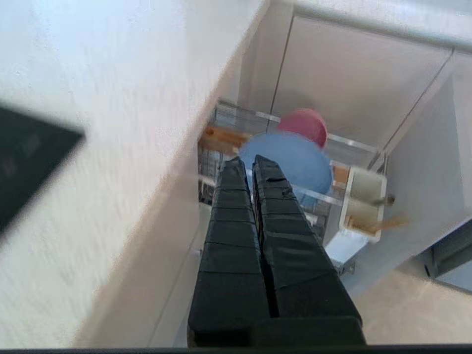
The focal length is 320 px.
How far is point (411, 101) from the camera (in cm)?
71.3
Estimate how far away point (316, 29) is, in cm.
66.0
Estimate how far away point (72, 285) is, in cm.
23.9
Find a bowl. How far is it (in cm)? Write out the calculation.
Location: (305, 126)
Edge pixels: (285, 115), (327, 133)
Span in pixels = sqrt((327 - 285)**2 + (133 - 115)**2) = 46 px
Physical span ~ 9.6 cm
Distance = focal length * physical span / span in pixels = 320 * 9.6 / 46 = 66.8 cm
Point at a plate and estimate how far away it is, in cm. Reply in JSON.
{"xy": [292, 161], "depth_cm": 62.8}
